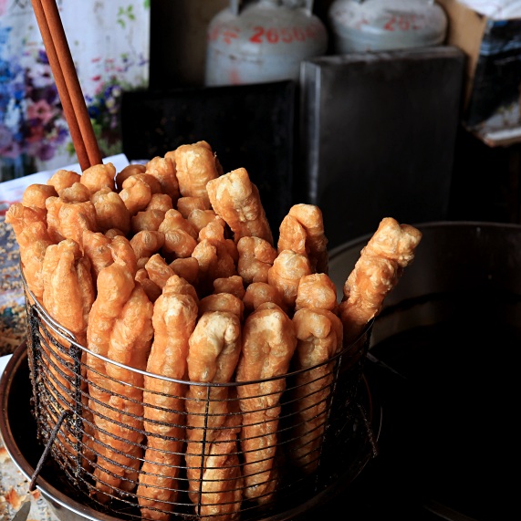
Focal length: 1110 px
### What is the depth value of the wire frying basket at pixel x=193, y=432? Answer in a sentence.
The depth of the wire frying basket at pixel x=193, y=432 is 113.1 centimetres.

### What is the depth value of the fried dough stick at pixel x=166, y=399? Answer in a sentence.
The depth of the fried dough stick at pixel x=166, y=399 is 109.1 centimetres.

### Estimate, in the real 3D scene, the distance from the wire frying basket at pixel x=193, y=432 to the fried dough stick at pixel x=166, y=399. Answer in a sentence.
The wire frying basket at pixel x=193, y=432 and the fried dough stick at pixel x=166, y=399 sit about 6.3 centimetres from each other.

